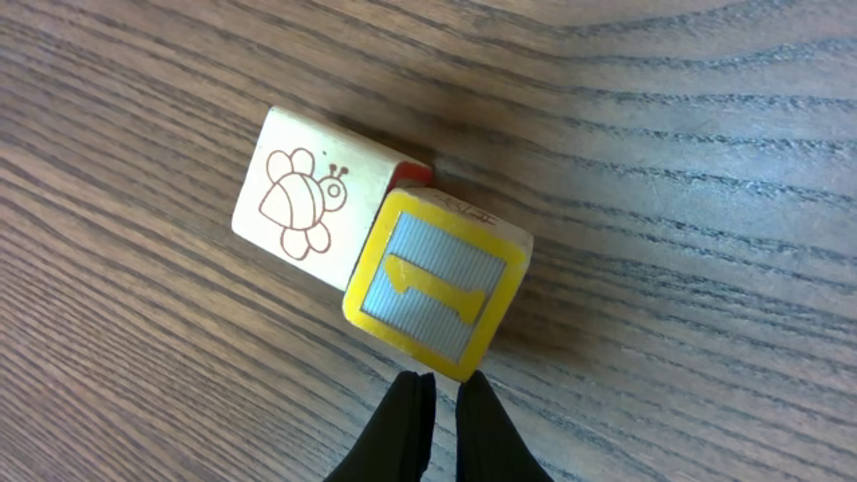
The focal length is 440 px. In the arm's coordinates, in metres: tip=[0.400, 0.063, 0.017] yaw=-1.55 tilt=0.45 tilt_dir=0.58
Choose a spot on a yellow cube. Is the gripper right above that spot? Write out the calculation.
Yellow cube: pixel (435, 284)
Going straight down, the gripper lands at: (447, 361)
Gap right in the image: about 0.006 m, ignoring height (the point only appears left of the landing spot because of the viewpoint)
Gap up in the image: about 0.027 m
Image right, in the arm's axes = (cos(yaw), sin(yaw)) = (cos(-1.55), sin(-1.55)) = (0.021, -1.000)
Image up, in the arm's axes = (-sin(yaw), cos(yaw)) = (1.000, 0.021)
Move = gap right * image right + gap up * image up = 0.006 * (0.021, -1.000) + 0.027 * (1.000, 0.021) = (0.027, -0.005) m
Goal = tip + move = (0.400, 0.063) + (0.027, -0.005) = (0.427, 0.058) m
Distance to move = sqrt(0.027^2 + (-0.005)^2) = 0.027 m
Lined up (within 0.02 m)? 0.027 >= 0.02, so no
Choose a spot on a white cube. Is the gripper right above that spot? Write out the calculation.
White cube: pixel (297, 201)
Going straight down, the gripper lands at: (447, 361)
Gap right in the image: about -0.024 m
Gap up in the image: about 0.043 m
Image right, in the arm's axes = (cos(yaw), sin(yaw)) = (cos(-1.55), sin(-1.55)) = (0.021, -1.000)
Image up, in the arm's axes = (-sin(yaw), cos(yaw)) = (1.000, 0.021)
Move = gap right * image right + gap up * image up = -0.024 * (0.021, -1.000) + 0.043 * (1.000, 0.021) = (0.042, 0.025) m
Goal = tip + move = (0.400, 0.063) + (0.042, 0.025) = (0.442, 0.088) m
Distance to move = sqrt(0.042^2 + 0.025^2) = 0.049 m
Lined up (within 0.02 m)? 0.049 >= 0.02, so no
